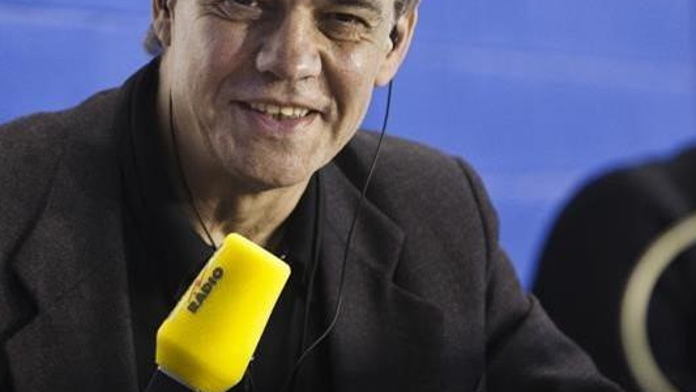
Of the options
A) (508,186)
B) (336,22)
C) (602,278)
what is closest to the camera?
(336,22)

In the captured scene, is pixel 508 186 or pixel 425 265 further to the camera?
pixel 508 186

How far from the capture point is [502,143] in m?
3.62

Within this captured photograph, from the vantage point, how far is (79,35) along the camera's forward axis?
2.55 meters

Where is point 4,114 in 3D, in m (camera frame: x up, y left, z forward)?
(0.11, 0.47, 2.42)

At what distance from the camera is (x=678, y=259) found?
298 cm

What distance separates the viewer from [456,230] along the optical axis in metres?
2.04

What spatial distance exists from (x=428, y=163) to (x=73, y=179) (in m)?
0.46

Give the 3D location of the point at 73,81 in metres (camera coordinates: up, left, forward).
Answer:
(0.16, 0.39, 2.54)

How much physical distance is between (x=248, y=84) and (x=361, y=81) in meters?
0.12

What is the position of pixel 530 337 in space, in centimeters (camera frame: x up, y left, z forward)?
(-16, -21, 204)

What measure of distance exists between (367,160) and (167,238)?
0.32 meters

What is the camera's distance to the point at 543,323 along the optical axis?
208cm

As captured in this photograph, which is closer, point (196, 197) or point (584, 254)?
point (196, 197)

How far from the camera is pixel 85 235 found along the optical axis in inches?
69.9

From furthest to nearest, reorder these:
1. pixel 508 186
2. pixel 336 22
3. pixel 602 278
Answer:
pixel 508 186, pixel 602 278, pixel 336 22

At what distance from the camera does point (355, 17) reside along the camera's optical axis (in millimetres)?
1750

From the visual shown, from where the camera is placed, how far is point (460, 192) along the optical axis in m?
2.08

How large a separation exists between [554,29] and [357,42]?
2.12m

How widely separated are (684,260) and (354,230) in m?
1.17

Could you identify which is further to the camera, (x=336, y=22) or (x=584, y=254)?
(x=584, y=254)

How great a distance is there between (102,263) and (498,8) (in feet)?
6.51

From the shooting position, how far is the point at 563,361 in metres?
2.02
